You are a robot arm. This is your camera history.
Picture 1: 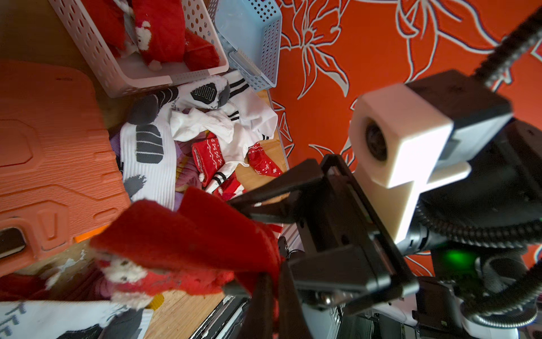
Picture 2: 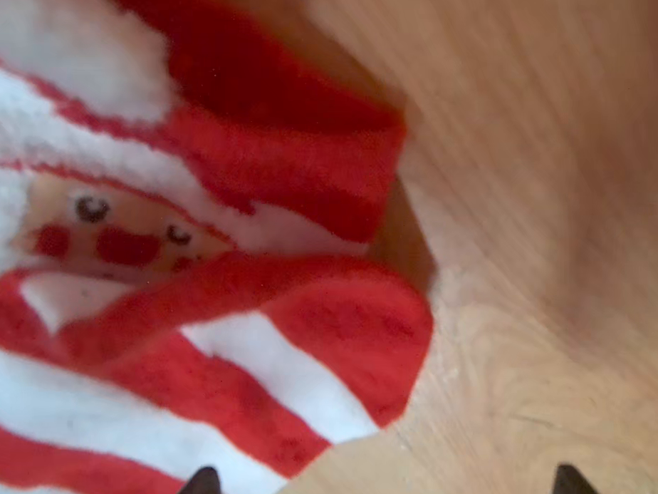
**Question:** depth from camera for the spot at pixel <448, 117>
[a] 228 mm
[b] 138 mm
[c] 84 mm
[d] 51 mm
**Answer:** [c] 84 mm

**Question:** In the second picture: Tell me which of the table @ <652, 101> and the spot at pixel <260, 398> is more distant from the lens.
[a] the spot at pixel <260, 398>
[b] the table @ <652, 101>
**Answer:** [a] the spot at pixel <260, 398>

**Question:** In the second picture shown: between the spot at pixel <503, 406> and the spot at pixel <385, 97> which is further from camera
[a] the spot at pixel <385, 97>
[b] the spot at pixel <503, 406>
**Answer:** [b] the spot at pixel <503, 406>

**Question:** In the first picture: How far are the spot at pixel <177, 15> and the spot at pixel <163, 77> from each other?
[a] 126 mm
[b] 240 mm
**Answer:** [a] 126 mm

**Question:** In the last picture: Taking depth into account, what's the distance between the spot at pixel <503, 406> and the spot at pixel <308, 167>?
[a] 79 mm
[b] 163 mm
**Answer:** [a] 79 mm

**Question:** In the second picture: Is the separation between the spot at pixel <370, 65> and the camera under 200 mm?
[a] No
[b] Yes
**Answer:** [b] Yes

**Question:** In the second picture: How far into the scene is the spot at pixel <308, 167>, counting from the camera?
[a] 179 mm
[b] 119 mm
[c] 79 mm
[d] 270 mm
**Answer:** [c] 79 mm

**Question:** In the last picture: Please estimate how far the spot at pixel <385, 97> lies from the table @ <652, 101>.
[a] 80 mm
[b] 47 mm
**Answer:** [b] 47 mm

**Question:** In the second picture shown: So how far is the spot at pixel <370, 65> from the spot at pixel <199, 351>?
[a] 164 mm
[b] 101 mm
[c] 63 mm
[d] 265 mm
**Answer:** [c] 63 mm

